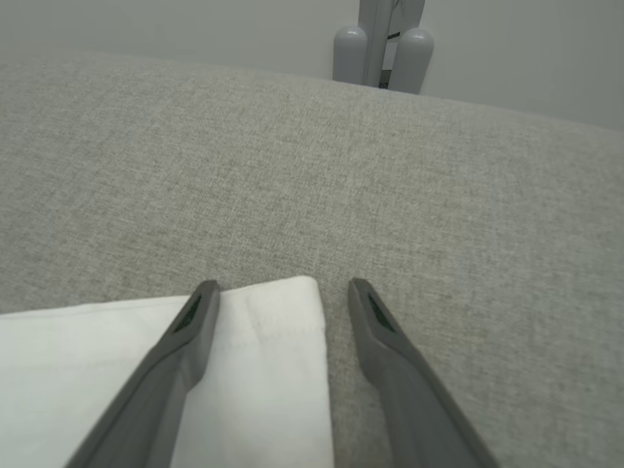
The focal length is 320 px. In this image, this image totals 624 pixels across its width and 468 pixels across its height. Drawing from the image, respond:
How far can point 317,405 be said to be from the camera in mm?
80

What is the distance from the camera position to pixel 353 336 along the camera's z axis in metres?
0.091

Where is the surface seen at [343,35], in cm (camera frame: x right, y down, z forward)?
(3.5, -23.1, 39.5)

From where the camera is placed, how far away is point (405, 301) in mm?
97

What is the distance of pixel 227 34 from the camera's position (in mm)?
429

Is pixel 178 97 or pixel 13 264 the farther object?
pixel 178 97

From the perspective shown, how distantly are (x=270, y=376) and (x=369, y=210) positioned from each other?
0.213ft

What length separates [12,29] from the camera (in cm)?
49.4

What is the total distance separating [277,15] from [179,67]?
0.927ft

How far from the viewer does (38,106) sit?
0.152 m

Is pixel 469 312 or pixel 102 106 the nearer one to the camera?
pixel 469 312

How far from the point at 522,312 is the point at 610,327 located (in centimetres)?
2.5

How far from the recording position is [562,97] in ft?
1.296

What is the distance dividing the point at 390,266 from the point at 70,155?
13.8cm

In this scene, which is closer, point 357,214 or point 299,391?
point 299,391

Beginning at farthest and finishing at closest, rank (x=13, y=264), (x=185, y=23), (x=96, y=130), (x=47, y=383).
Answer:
1. (x=185, y=23)
2. (x=96, y=130)
3. (x=13, y=264)
4. (x=47, y=383)

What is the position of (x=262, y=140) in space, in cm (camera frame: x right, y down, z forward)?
(-2.1, -3.9, 13.6)

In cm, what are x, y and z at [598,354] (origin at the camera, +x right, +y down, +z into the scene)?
(7.9, 3.3, 9.1)

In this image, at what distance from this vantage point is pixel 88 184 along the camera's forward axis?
0.120m

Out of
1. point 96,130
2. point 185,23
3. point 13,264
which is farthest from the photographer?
point 185,23

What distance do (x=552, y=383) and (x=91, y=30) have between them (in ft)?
2.143

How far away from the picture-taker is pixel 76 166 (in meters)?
0.126

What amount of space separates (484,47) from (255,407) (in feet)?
1.435
